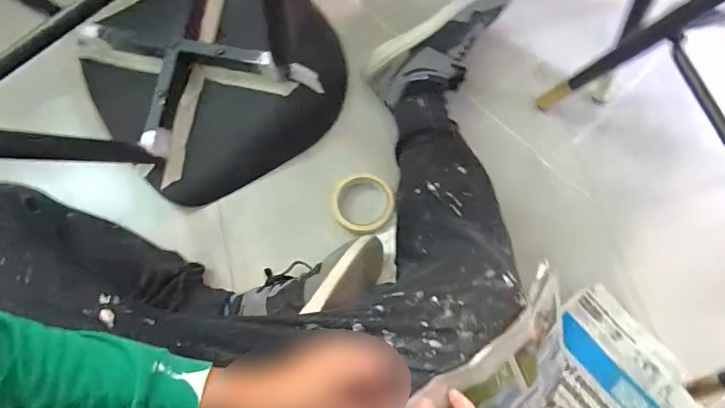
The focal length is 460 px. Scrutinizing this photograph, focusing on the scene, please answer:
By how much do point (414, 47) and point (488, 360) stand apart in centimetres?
49.2

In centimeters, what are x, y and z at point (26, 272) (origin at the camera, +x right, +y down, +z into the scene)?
(-40.9, 8.3, 55.8)

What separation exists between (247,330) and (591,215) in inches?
25.26

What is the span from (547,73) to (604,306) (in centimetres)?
39.3

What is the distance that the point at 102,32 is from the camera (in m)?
0.716

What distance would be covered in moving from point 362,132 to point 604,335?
474 millimetres

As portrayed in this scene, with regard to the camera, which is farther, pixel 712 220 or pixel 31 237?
pixel 712 220

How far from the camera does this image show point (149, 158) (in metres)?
0.668

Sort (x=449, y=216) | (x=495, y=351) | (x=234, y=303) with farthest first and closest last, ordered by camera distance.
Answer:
(x=234, y=303) > (x=449, y=216) > (x=495, y=351)

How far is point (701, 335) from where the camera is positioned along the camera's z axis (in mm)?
762

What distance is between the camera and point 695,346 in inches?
30.05

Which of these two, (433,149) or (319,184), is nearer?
(433,149)

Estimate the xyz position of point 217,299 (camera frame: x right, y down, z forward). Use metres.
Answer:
(-0.205, 0.135, 0.650)

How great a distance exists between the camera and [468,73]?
795 mm

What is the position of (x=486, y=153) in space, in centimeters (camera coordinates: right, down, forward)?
(21.7, -8.9, 80.8)

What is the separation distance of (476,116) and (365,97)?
0.636ft

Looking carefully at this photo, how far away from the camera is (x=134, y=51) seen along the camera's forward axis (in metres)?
0.757

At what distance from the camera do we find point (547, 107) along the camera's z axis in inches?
30.74

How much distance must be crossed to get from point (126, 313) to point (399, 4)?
2.412 ft

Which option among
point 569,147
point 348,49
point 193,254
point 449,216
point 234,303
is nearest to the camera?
point 449,216

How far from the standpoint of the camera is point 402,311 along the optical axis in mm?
495

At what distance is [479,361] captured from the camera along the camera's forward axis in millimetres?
449

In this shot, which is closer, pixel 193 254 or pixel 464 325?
pixel 464 325
